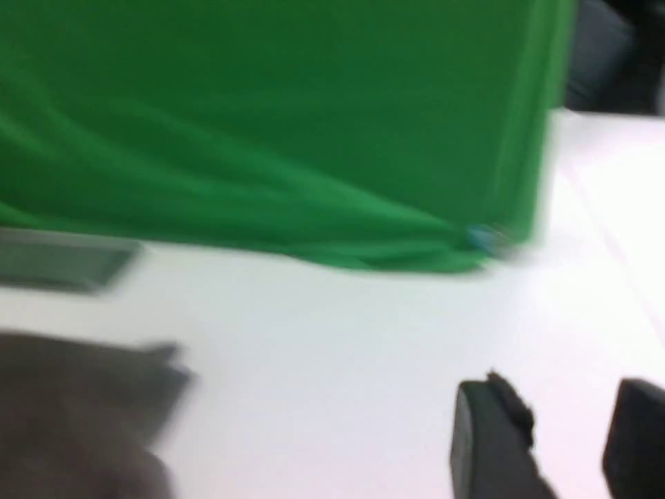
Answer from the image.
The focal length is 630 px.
### Would pixel (329, 276) be farther from the viewpoint than pixel (250, 344)? Write 1 for yes and 0 for no.
1

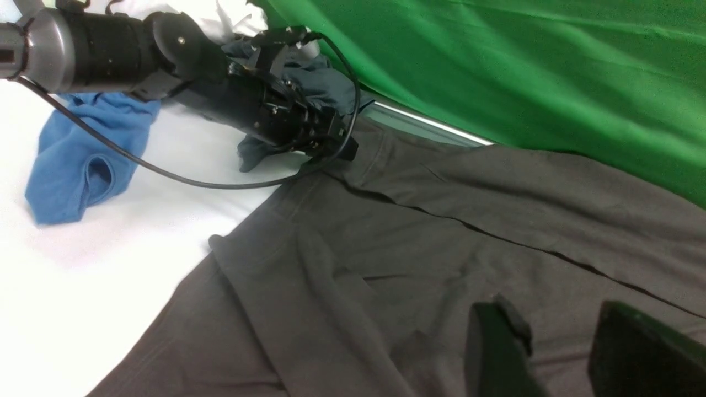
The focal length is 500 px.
### Would pixel (431, 379) be farther from the viewpoint than pixel (310, 261)? Write 1 for yes and 0 for no.
0

